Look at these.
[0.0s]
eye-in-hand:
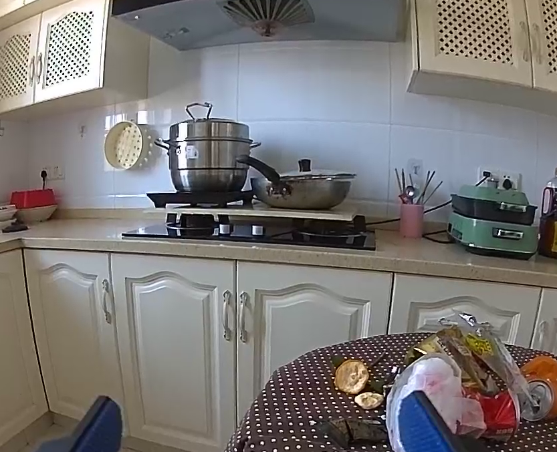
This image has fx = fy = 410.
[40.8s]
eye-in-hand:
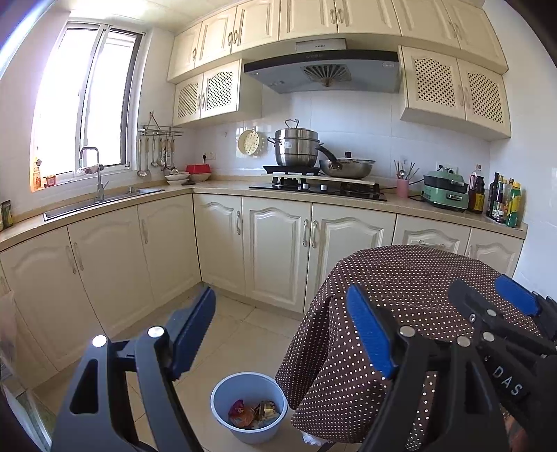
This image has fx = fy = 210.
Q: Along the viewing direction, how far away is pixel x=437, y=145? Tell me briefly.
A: About 1.10 m from the camera.
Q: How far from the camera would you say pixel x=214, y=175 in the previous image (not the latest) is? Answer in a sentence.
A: It's roughly 1.34 m from the lens.
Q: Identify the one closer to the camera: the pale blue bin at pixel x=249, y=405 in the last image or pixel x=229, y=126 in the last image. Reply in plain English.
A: Closer: the pale blue bin at pixel x=249, y=405 in the last image
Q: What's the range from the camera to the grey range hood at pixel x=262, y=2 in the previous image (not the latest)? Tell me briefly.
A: 1.22 m from the camera.
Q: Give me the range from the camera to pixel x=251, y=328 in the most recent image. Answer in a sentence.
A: It's 1.22 m away.
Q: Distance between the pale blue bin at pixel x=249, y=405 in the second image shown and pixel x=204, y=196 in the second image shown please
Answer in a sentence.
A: It comes to 1.20 m.
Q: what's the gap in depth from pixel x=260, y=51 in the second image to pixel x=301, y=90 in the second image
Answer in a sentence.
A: Depth difference is 0.30 m.
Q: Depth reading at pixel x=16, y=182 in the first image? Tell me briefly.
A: About 1.82 m from the camera.
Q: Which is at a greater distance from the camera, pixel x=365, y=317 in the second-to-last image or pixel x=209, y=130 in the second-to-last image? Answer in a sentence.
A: The farther one is pixel x=209, y=130 in the second-to-last image.
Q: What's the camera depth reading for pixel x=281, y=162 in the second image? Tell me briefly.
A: Somewhere near 1.29 m.
